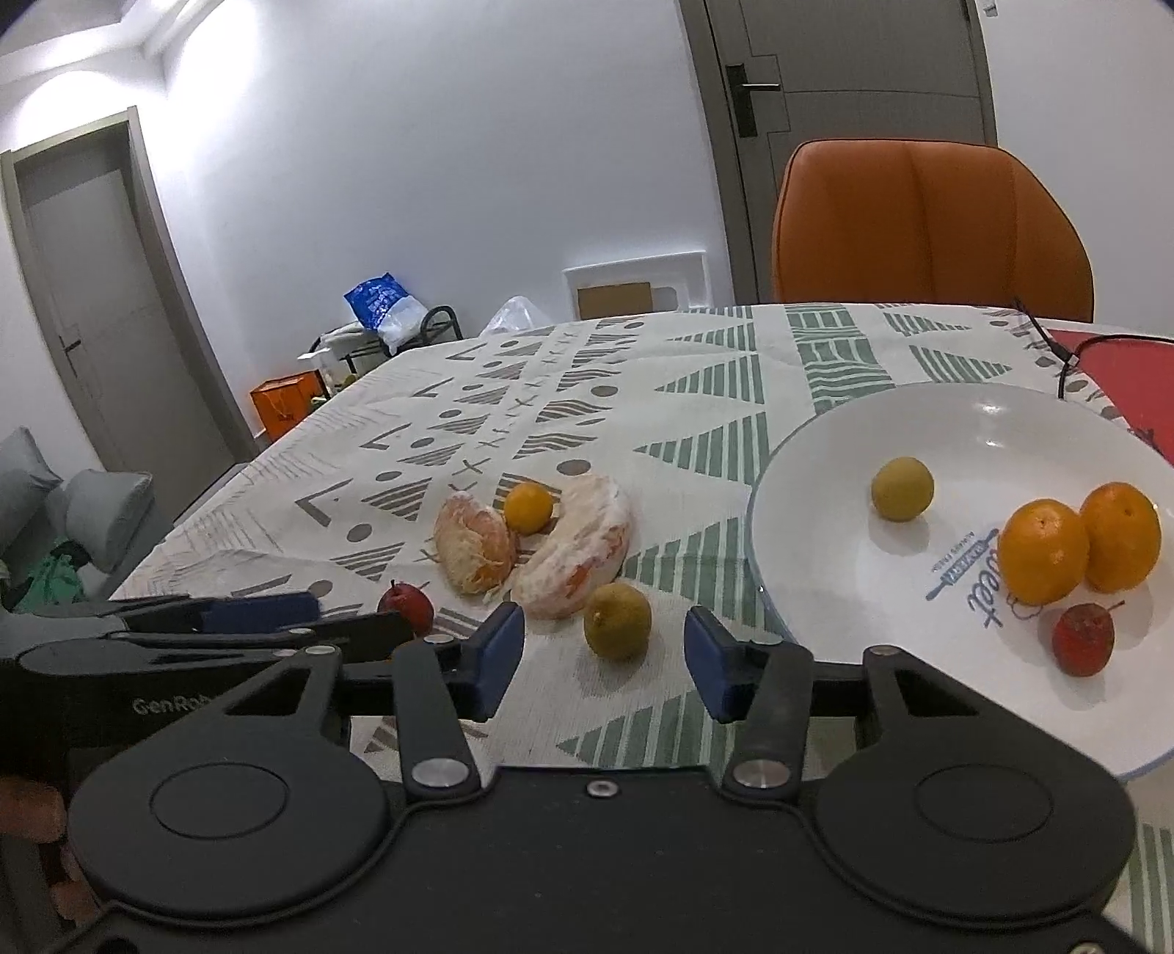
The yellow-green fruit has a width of 2.5 cm.
